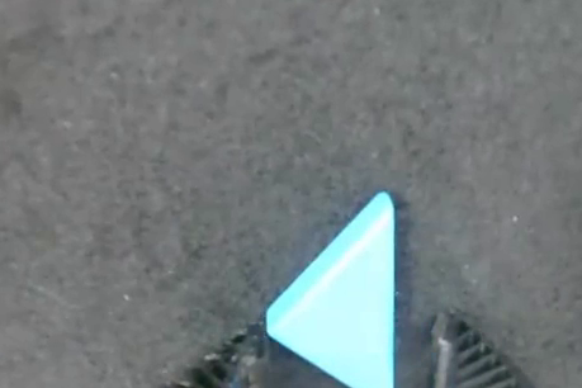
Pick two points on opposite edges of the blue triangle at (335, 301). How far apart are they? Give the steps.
True size: about 2.5 cm
Edges: (274, 301), (393, 301)
Size in pixels = 393 - 274 = 119 px
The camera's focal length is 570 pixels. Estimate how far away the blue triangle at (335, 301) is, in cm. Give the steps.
Distance = focal length * true size / size in pixels = 570 * 2.5 / 119 = 12.0 cm
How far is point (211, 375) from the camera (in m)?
0.11
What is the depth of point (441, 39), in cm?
10.3
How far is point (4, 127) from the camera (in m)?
0.10
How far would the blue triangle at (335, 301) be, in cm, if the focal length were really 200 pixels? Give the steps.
Distance = focal length * true size / size in pixels = 200 * 2.5 / 119 = 4.2 cm
